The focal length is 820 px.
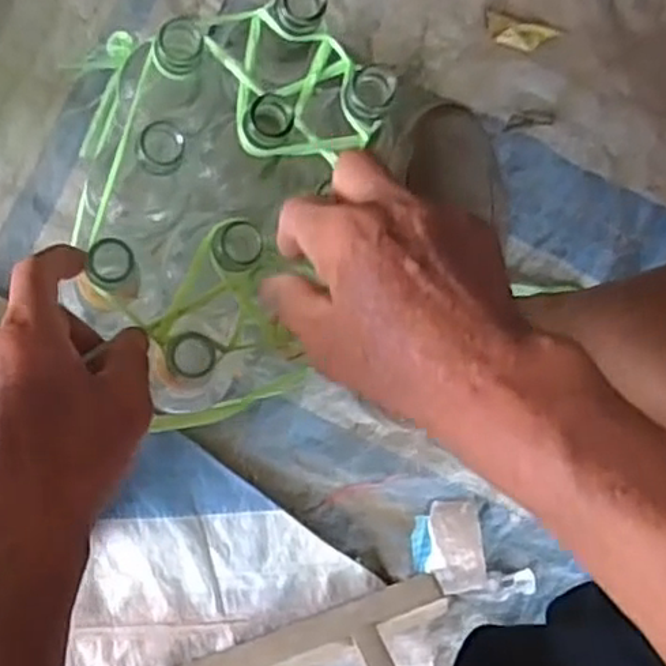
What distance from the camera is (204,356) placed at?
1.405 ft

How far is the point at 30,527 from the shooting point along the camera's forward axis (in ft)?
1.01

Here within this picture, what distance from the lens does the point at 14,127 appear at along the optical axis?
0.69 metres

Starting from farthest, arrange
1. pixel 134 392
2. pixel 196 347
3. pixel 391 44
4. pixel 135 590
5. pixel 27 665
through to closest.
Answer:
pixel 391 44 > pixel 135 590 > pixel 196 347 > pixel 134 392 > pixel 27 665

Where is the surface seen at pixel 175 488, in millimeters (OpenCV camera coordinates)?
(-132, 130, 669)

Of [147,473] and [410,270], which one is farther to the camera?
[147,473]

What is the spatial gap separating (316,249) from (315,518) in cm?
40.3

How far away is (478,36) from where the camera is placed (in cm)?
78.6

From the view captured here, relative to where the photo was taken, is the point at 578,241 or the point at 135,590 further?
the point at 578,241

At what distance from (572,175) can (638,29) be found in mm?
161

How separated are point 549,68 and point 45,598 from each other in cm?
67.3

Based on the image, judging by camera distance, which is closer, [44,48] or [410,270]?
[410,270]

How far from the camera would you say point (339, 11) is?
76.8 centimetres

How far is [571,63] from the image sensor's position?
0.80 meters

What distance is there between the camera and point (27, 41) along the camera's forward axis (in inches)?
27.85

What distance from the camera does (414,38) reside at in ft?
2.57

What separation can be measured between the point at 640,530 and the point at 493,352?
0.269ft

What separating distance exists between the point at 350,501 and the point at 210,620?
15.7cm

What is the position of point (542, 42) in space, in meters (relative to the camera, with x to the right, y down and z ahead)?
(0.187, -0.262, 0.794)

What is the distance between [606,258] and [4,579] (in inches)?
24.96

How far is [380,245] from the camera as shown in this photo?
1.134ft

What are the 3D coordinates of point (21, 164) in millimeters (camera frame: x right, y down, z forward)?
(-268, -145, 687)

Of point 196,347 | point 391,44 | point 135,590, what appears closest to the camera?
point 196,347
